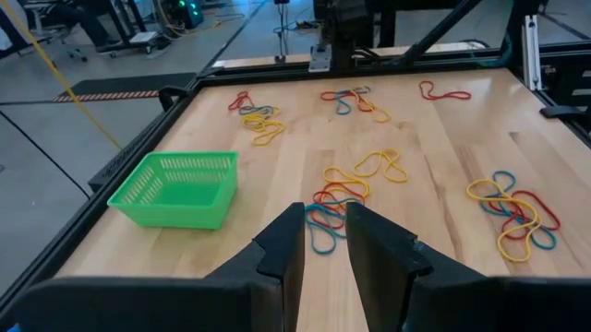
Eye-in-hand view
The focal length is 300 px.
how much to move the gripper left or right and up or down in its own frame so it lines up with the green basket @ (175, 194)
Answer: The alignment correction needed for the green basket @ (175, 194) in the gripper's own frame is 20.1 centimetres left and 14.0 centimetres down.
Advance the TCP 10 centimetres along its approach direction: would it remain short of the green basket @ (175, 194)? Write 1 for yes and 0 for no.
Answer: 1
